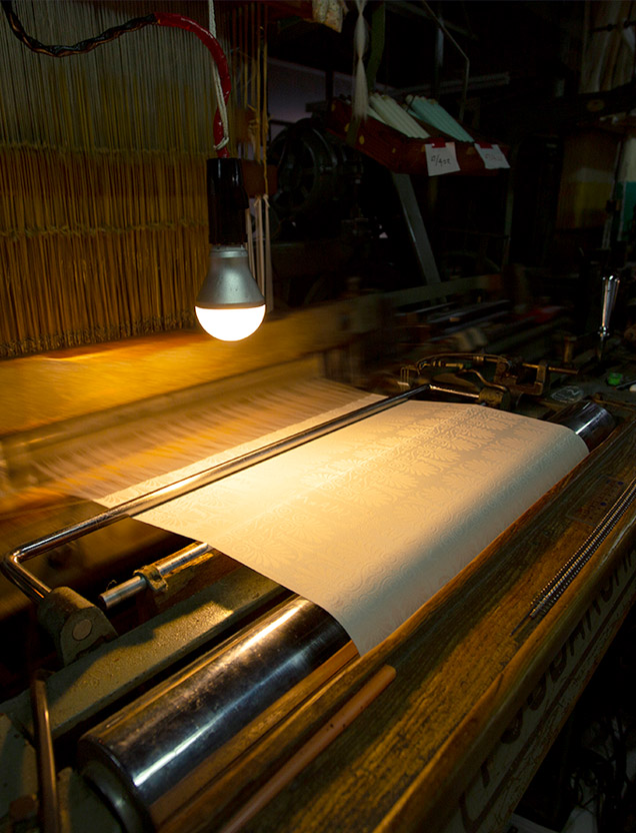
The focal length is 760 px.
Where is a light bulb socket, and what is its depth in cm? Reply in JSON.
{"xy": [226, 201], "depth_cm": 62.2}
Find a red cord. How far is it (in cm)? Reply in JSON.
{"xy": [217, 60], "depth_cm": 60.8}
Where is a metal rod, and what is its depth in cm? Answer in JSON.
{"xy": [161, 569], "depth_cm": 57.9}
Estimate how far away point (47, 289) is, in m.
0.764
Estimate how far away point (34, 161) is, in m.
0.729
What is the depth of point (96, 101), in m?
0.765
